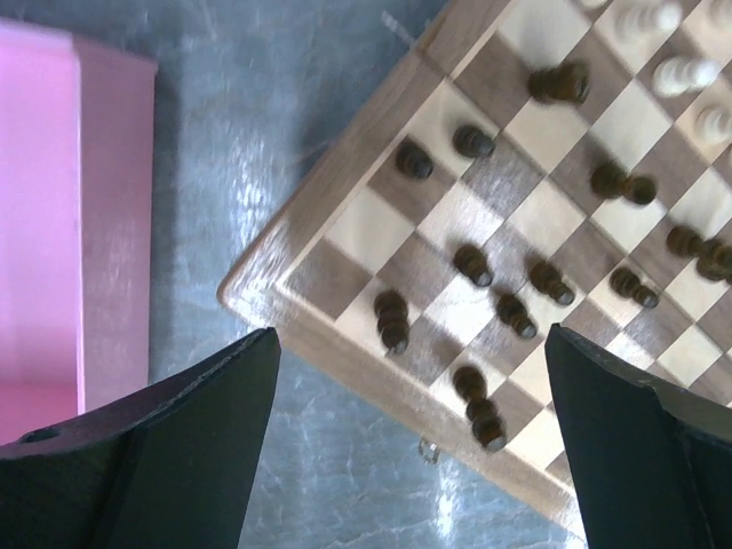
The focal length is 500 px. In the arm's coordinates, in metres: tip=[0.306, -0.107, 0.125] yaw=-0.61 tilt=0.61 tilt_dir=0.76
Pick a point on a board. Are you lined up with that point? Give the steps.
Board: pixel (372, 228)
Going straight down, the gripper lands at: (387, 263)
Gap right in the image ≈ -0.007 m
Gap up in the image ≈ 0.017 m
Image right, in the arm's axes = (cos(yaw), sin(yaw)) = (cos(-0.61), sin(-0.61)) = (0.820, -0.573)
Image up, in the arm's axes = (-sin(yaw), cos(yaw)) = (0.573, 0.820)
Move = gap right · image right + gap up · image up = -0.007 · (0.820, -0.573) + 0.017 · (0.573, 0.820) = (0.004, 0.018) m
New position = tip + move = (0.306, -0.107) + (0.004, 0.018) = (0.310, -0.089) m
Distance to move = √(0.004² + 0.018²) = 0.018 m
Lined up (within 0.02 m)? 0.018 < 0.02, so yes
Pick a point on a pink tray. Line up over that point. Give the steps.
Pink tray: pixel (38, 97)
Going straight down, the gripper lands at: (387, 263)
Gap right in the image ≈ -0.148 m
Gap up in the image ≈ 0.074 m
Image right, in the arm's axes = (cos(yaw), sin(yaw)) = (cos(-0.61), sin(-0.61)) = (0.820, -0.573)
Image up, in the arm's axes = (-sin(yaw), cos(yaw)) = (0.573, 0.820)
Move = gap right · image right + gap up · image up = -0.148 · (0.820, -0.573) + 0.074 · (0.573, 0.820) = (-0.079, 0.145) m
New position = tip + move = (0.306, -0.107) + (-0.079, 0.145) = (0.227, 0.038) m
Distance to move = √((-0.079)² + 0.145²) = 0.165 m
Lined up to begin with (within 0.02 m)? 0.165 ≥ 0.02, so no
